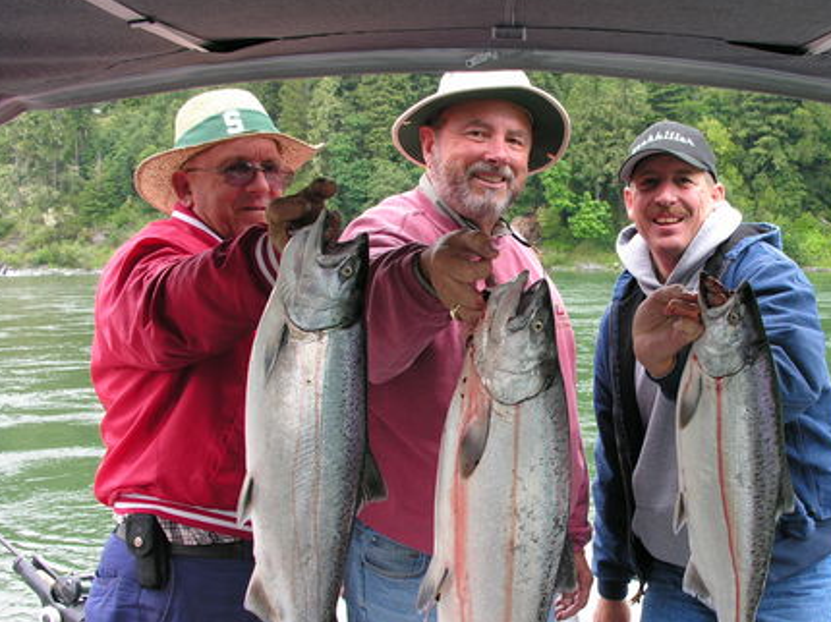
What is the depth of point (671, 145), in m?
2.06
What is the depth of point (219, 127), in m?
2.02
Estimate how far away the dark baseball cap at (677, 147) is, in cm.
213.0
